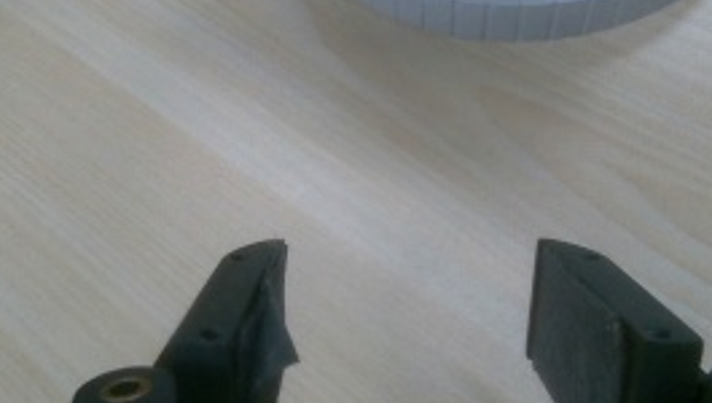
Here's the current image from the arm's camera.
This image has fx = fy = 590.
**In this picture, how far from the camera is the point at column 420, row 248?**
Estimated at 17 cm.

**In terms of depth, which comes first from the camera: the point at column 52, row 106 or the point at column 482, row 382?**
The point at column 482, row 382 is nearer the lens.

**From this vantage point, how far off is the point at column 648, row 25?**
Estimated at 19 cm.

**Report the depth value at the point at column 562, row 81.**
19 cm, roughly.

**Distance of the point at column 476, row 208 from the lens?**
Around 17 cm.

